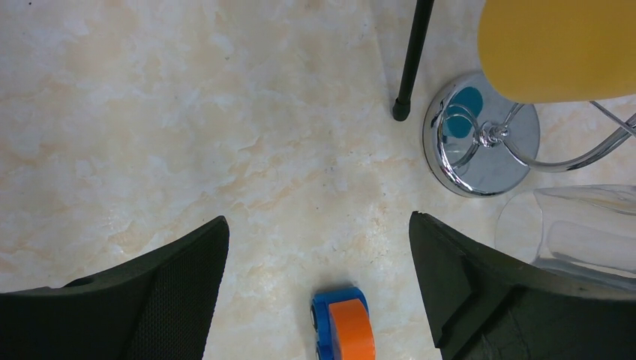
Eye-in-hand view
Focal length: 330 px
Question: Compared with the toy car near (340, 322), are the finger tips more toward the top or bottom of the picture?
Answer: top

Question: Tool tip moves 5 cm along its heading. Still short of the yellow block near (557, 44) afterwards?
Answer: yes

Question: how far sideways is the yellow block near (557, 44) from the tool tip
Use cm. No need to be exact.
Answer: 11 cm to the right

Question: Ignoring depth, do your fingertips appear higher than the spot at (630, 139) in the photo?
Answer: no

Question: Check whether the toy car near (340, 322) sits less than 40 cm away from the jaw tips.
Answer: yes

